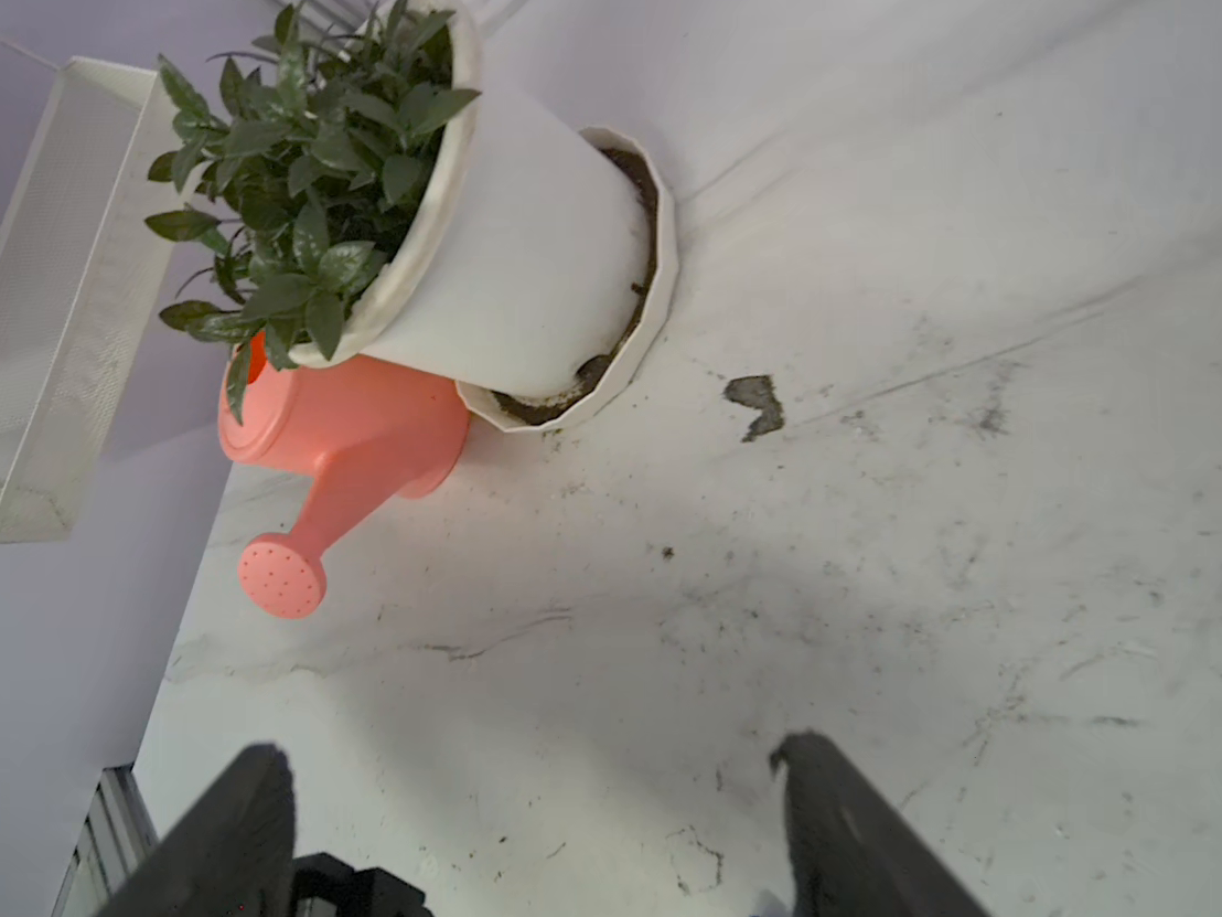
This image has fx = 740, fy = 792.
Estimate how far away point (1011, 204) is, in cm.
26.4
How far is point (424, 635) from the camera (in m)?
0.434
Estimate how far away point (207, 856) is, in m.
0.074
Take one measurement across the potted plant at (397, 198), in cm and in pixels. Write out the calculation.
Real size ≈ 21.3 cm
Edges: (169, 211), (635, 185)
Size in pixels = √((635 − 169)² + (211 − 185)²) = 467 px
